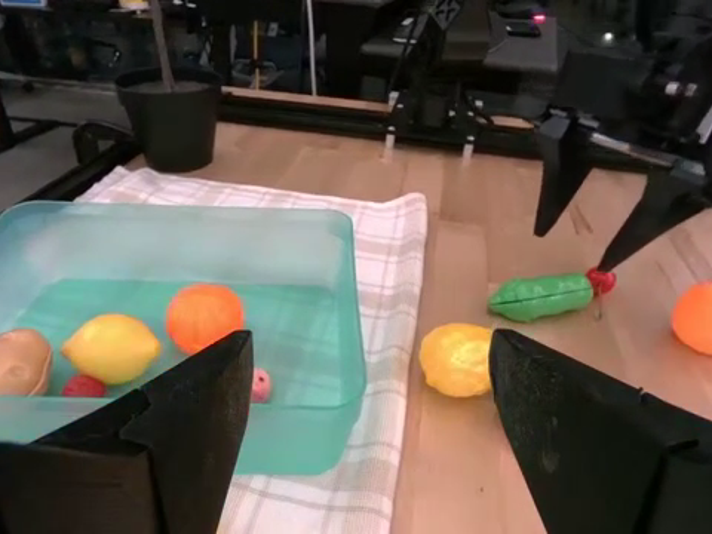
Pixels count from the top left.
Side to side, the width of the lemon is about 1.7 inches.
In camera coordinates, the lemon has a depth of 11.1 inches.
